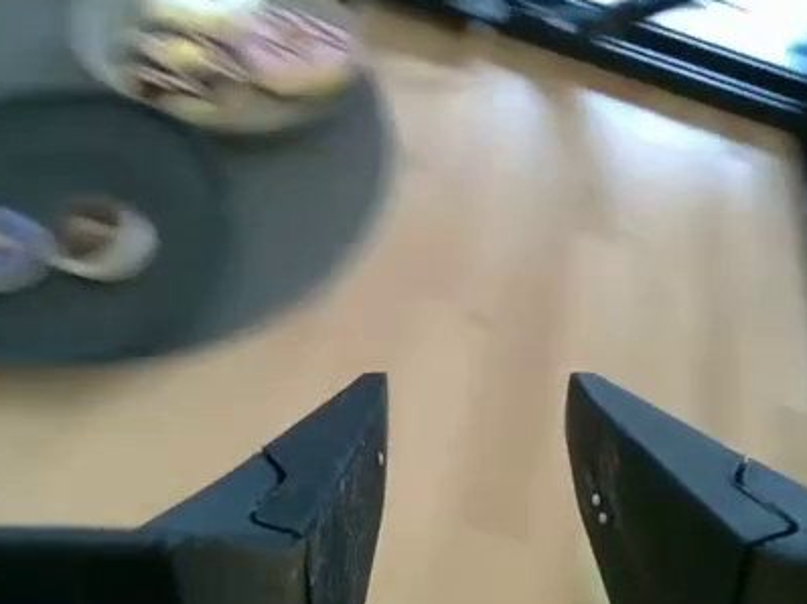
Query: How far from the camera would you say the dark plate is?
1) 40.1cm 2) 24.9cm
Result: 1
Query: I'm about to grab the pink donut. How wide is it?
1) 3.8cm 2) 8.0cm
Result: 2
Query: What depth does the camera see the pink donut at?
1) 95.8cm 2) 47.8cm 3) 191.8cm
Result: 2
